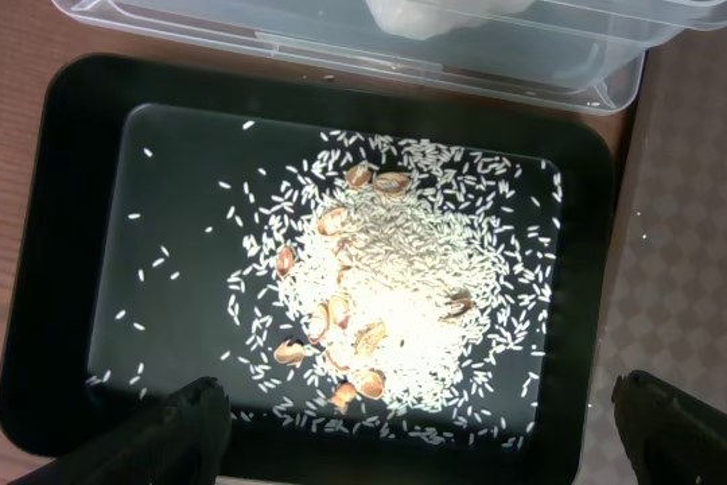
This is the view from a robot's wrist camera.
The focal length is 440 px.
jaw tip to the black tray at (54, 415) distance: 0.222 meters.
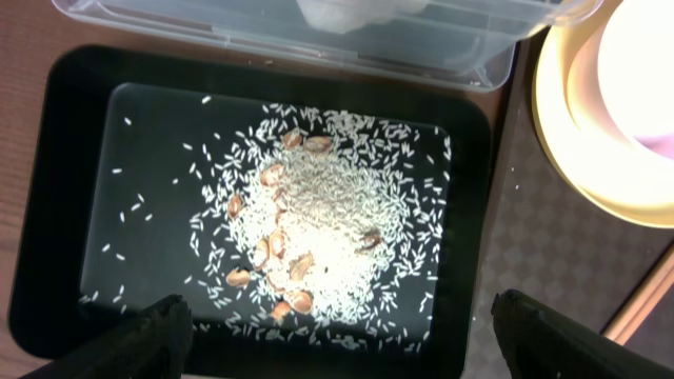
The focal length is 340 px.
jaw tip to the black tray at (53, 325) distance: 0.222 meters.
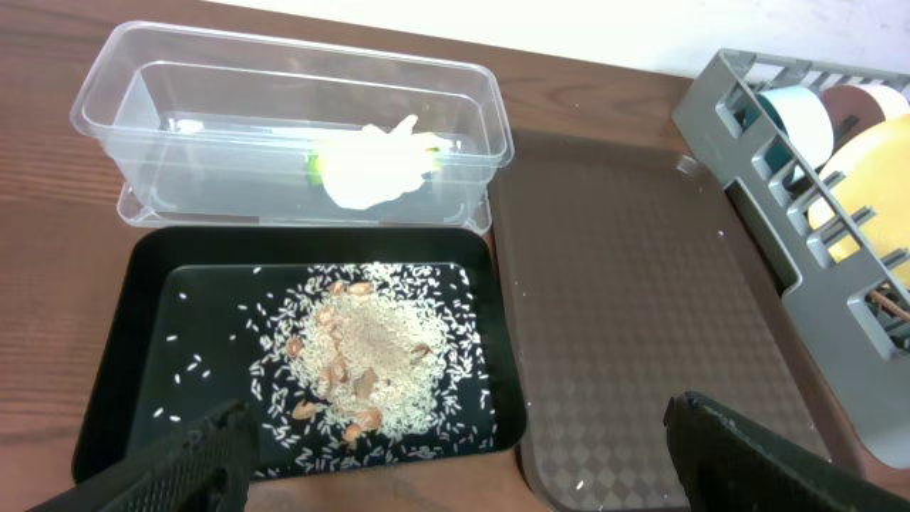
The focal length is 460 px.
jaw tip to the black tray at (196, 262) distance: 0.348 meters.
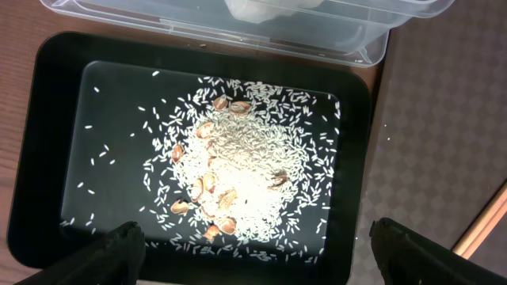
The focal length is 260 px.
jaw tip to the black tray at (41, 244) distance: 0.222 meters.
